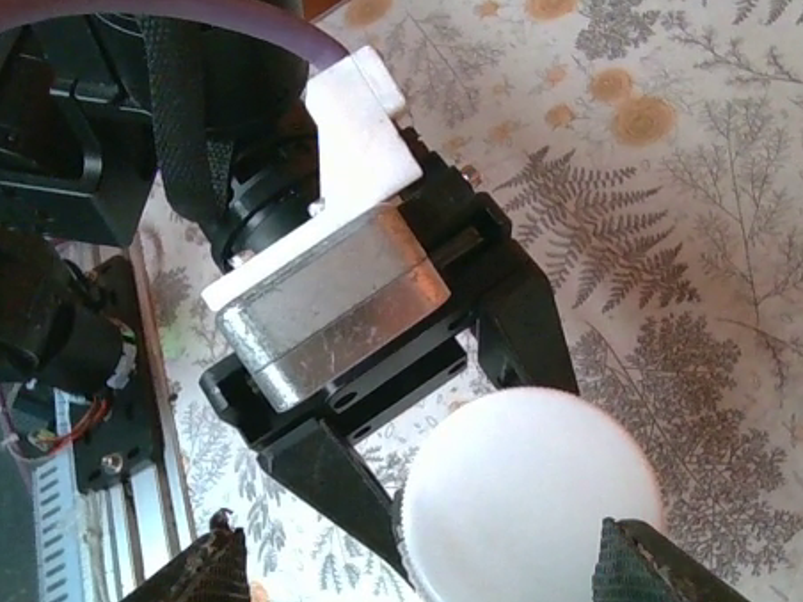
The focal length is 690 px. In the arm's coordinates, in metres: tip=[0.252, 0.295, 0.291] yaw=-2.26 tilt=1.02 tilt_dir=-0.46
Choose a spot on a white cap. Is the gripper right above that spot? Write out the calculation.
White cap: at (528, 510)
Going straight down, the gripper lands at: (435, 567)
Offset right in the picture ≈ 0.013 m
Offset up in the picture ≈ 0.007 m
Picture right, in the arm's axes = (cos(yaw), sin(yaw)) = (cos(-2.26), sin(-2.26)) = (-0.636, -0.772)
Picture up, in the arm's axes = (-sin(yaw), cos(yaw)) = (0.772, -0.636)
Move = offset right × picture right + offset up × picture up = 0.013 × (-0.636, -0.772) + 0.007 × (0.772, -0.636) = (-0.003, -0.014) m
Target = tip + move = (0.252, 0.295) + (-0.003, -0.014) = (0.249, 0.281) m
Length of the move = √((-0.003)² + (-0.014)²) = 0.014 m
Lined up (within 0.02 m)? 0.014 < 0.02, so yes
